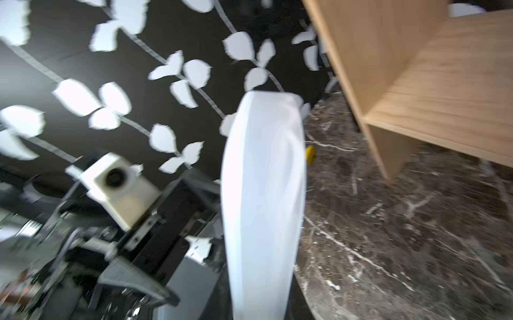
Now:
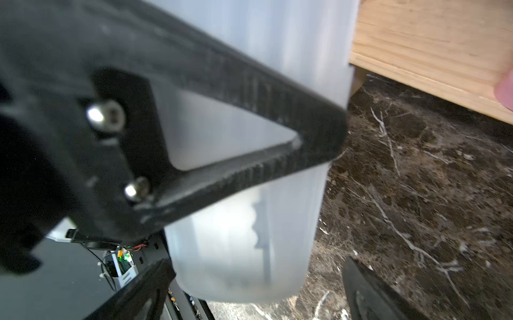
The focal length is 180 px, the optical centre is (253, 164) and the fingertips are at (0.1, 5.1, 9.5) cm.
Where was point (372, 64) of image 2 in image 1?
[413, 134]
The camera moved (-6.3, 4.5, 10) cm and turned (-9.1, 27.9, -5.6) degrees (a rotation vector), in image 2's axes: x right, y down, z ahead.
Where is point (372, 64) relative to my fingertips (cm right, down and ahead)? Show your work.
In image 1: (413, 134)
Lens distortion: small
Corrected for the turn = (413, 134) rotated by (9.1, -27.9, 5.6) degrees = (302, 123)
Parallax in x = 302 - 372 = -70 px
Pixels from centre = 302 - 253 = 49 px
Depth = (focal length * move right - pixels from centre * move ahead) / parallax = (180 * (-6.3) - 49 * 10) / (-70) = (-1134 - 490) / (-70) = -1624 / (-70) = 23.2 cm
Right of the camera ~ 15.3 cm
Down from the camera ~ -12.2 cm
From the fingertips = (right, down, depth) - fingertips = (15.3, -12.2, 23.2) - (0.1, 5.1, 9.5) = (15.2, -17.3, 13.7) cm
Between the fingers? no
